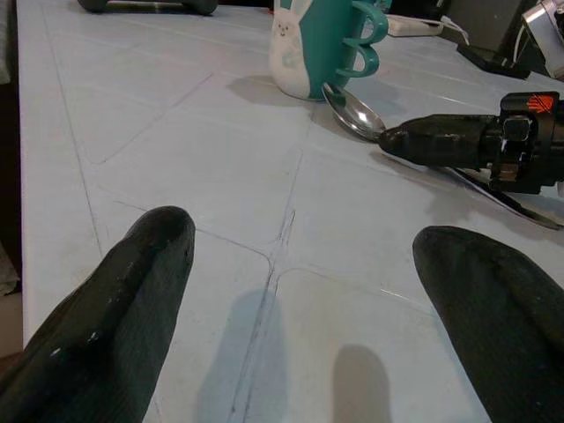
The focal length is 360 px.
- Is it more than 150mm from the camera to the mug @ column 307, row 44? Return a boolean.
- true
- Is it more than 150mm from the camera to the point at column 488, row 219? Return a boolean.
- true
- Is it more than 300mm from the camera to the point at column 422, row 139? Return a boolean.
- false
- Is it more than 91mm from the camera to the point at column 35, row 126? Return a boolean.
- true
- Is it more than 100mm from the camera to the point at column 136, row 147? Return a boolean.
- true
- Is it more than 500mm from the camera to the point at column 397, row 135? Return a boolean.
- false
